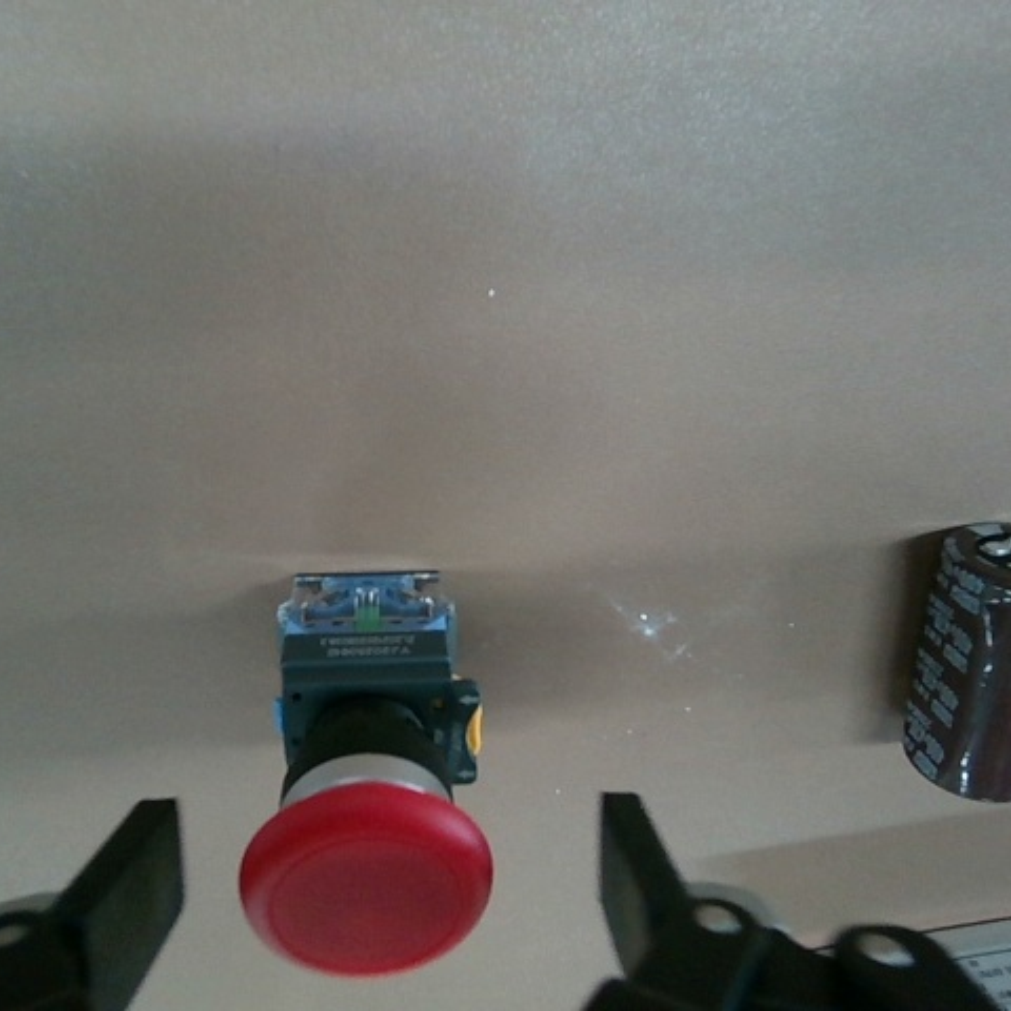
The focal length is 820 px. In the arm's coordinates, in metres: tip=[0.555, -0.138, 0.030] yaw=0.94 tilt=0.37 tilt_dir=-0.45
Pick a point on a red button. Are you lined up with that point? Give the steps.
Red button: at (365, 883)
Where the gripper would land: (390, 705)
Error right in the image ~ -0.004 m
Error up in the image ~ 0.027 m, after correcting for the viewing angle (in raw pixels, the point is below the landing spot)
Image right, in the arm's axes = (cos(yaw), sin(yaw)) = (cos(0.94), sin(0.94)) = (0.590, 0.808)
Image up, in the arm's axes = (-sin(yaw), cos(yaw)) = (-0.808, 0.590)
Move = error right * image right + error up * image up = -0.004 * (0.590, 0.808) + 0.027 * (-0.808, 0.590) = (-0.024, 0.013) m
Target = tip + move = (0.555, -0.138) + (-0.024, 0.013) = (0.531, -0.125) m
Distance to move = sqrt((-0.024)**2 + 0.013**2) = 0.027 m
Lined up (within 0.02 m)? 0.027 >= 0.02, so no
